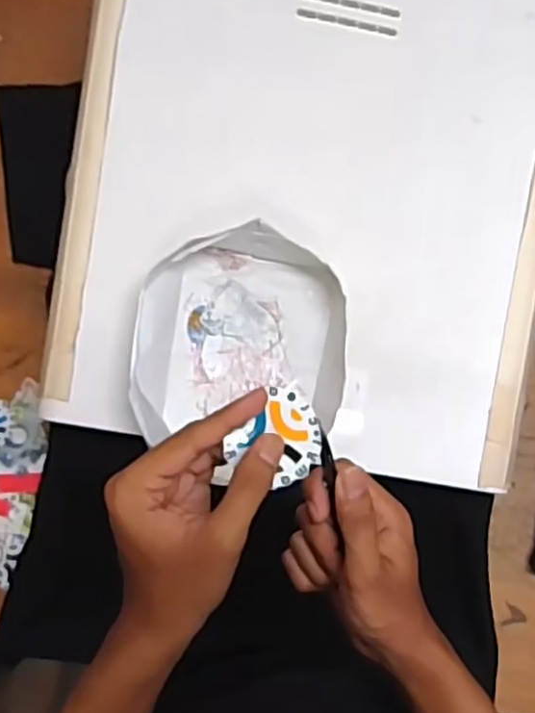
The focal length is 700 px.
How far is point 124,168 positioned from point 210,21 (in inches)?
5.41

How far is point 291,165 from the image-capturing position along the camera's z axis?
622mm

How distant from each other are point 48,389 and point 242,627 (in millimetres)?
254

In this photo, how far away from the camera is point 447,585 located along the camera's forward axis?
25.50 inches

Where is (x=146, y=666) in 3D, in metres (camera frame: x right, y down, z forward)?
(-0.067, 0.170, 0.363)

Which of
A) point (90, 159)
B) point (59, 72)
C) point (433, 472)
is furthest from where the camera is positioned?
point (59, 72)

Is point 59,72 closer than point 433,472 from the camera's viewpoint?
No

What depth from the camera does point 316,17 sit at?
2.120 ft

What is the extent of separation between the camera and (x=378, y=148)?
0.624 m

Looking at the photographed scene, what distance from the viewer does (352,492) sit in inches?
15.26

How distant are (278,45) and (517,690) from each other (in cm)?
67.0

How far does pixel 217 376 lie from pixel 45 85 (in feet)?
1.400

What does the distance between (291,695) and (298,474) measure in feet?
0.649

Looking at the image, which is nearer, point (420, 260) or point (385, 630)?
point (385, 630)

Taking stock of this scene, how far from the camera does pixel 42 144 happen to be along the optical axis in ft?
2.654

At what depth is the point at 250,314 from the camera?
59.4cm

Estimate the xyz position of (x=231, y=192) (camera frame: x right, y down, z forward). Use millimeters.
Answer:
(-25, -124, 617)

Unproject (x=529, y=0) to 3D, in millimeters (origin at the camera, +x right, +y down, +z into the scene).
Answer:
(222, -285, 642)

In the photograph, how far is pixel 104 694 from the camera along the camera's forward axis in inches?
14.29

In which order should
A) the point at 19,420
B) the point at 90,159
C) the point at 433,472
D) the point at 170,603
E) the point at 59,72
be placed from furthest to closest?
the point at 59,72 → the point at 19,420 → the point at 90,159 → the point at 433,472 → the point at 170,603

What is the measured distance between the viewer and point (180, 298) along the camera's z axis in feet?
1.944

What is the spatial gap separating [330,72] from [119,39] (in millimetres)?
170
